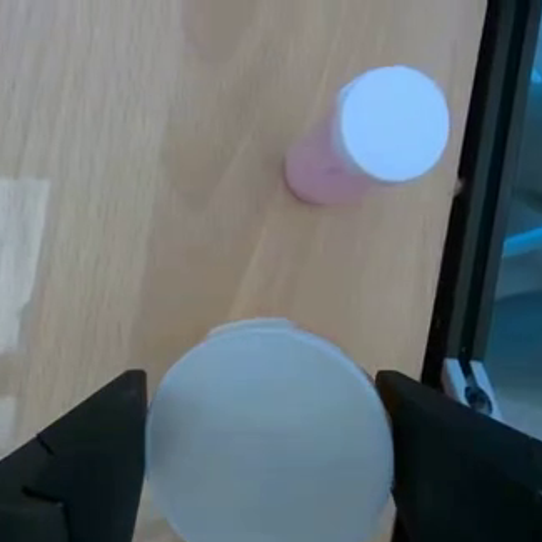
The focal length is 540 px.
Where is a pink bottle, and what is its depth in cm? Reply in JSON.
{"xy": [376, 144], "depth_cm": 12.3}
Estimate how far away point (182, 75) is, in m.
0.178
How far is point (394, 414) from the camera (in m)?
0.093
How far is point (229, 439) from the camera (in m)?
0.096
